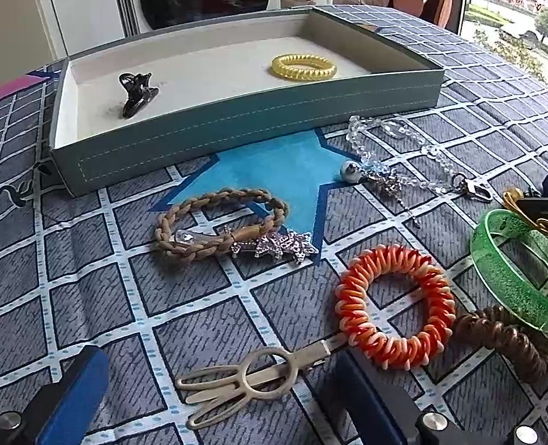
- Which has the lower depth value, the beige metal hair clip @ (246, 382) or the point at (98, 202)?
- The beige metal hair clip @ (246, 382).
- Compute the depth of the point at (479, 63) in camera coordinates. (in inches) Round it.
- Around 15 inches.
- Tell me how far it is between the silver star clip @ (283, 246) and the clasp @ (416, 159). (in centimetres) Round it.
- Around 12 centimetres.
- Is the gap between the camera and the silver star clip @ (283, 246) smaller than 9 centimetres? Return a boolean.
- False
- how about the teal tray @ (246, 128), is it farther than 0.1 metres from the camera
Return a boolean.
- True
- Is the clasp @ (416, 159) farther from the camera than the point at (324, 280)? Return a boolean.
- True
